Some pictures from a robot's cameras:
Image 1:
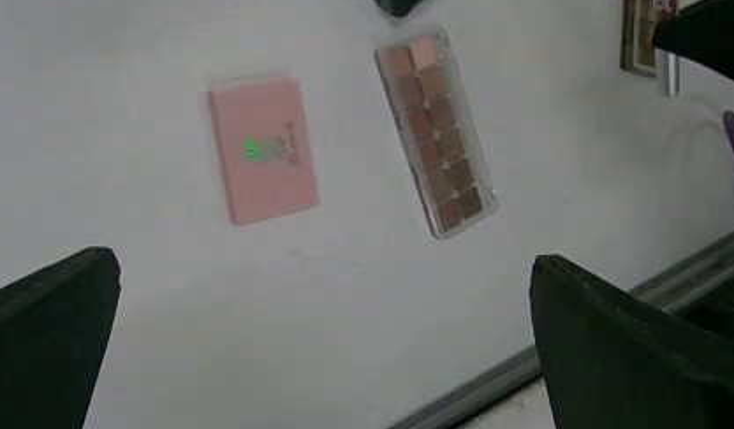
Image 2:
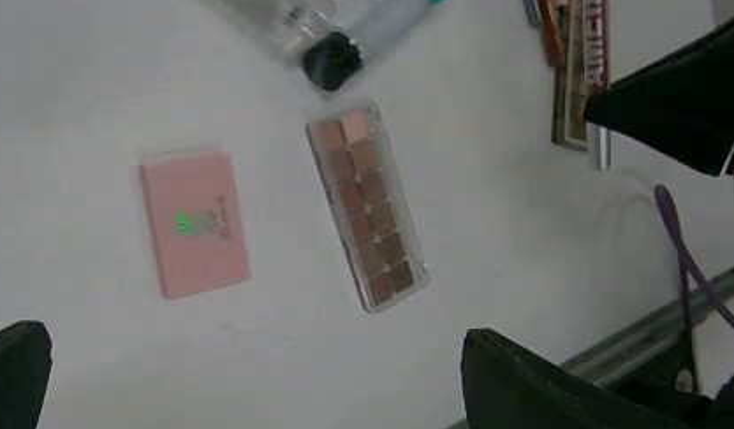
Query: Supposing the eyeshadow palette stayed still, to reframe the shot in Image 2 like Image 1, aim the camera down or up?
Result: down
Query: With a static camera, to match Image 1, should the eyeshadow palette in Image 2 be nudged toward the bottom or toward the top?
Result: toward the top
